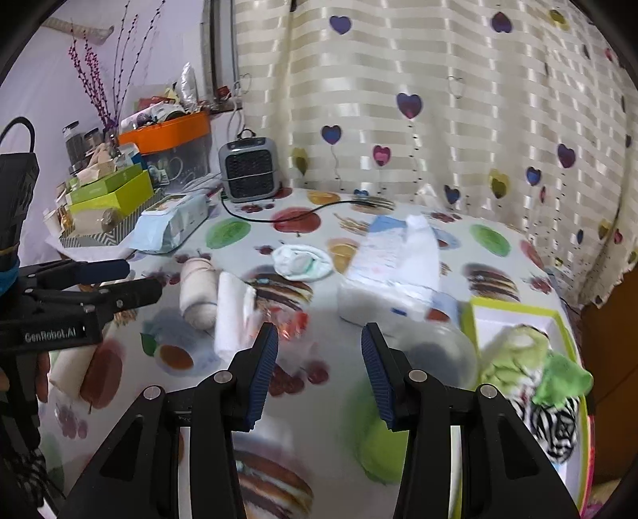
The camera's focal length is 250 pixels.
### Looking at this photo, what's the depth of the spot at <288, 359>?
0.223 m

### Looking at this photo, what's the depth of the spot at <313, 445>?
0.159 m

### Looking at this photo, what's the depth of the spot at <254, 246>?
0.368 m

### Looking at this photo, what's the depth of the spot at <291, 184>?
0.606 m

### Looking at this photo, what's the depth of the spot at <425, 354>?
0.160 m

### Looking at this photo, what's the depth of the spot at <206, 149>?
0.659 m

